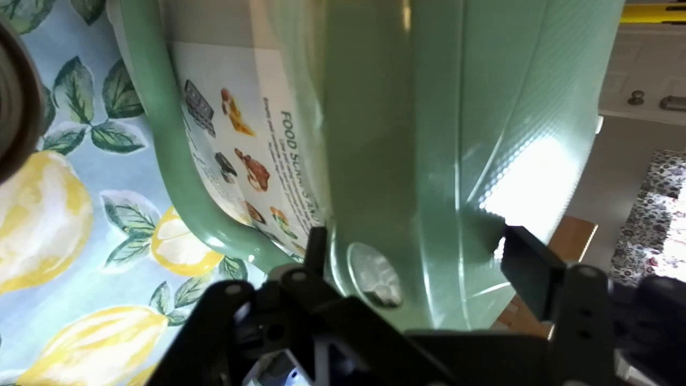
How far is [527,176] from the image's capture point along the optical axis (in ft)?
0.482

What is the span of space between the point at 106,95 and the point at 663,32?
3.312m

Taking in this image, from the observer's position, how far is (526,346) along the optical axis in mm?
91

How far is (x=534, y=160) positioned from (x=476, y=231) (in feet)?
0.114

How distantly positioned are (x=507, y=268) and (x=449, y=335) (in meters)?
0.068

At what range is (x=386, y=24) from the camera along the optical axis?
103 millimetres

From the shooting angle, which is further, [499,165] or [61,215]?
[61,215]

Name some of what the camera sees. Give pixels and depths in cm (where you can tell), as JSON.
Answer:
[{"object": "green handle", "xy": [177, 161]}, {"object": "green lid", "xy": [370, 150], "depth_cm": 12.1}]

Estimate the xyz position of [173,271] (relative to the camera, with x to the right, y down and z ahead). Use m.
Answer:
(-0.136, 0.059, 0.311)

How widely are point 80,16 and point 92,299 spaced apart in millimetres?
180

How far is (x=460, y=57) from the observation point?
108 mm

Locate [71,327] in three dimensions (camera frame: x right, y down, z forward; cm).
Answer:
(-18.3, 8.8, 26.2)

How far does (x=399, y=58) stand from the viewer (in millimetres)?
105

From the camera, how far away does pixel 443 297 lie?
14.8cm

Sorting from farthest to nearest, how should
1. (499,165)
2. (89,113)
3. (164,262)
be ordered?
(164,262) > (89,113) > (499,165)

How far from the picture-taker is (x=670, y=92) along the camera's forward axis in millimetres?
2137

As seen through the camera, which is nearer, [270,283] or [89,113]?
[270,283]

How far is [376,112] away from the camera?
0.377 ft
